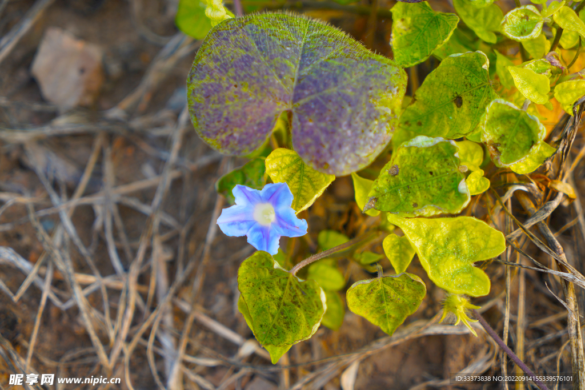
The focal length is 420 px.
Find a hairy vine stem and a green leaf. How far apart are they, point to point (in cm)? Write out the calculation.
Hairy vine stem: at (333, 250), depth ~ 15.9 cm
Green leaf: at (297, 87), depth ~ 14.6 cm
Offset in the image plane ~ 6.1 cm
Depth offset = 15.9 - 14.6 = 1.3 cm
Total distance = sqrt(offset in the image plane**2 + depth offset**2) = sqrt(6.1**2 + 1.3**2) = 6.2 cm
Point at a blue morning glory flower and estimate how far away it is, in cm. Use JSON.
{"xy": [263, 216], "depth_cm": 15.8}
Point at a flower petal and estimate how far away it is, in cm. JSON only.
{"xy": [236, 220], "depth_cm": 15.0}
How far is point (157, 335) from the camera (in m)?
0.224
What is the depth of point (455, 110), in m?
0.155
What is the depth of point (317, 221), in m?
0.227
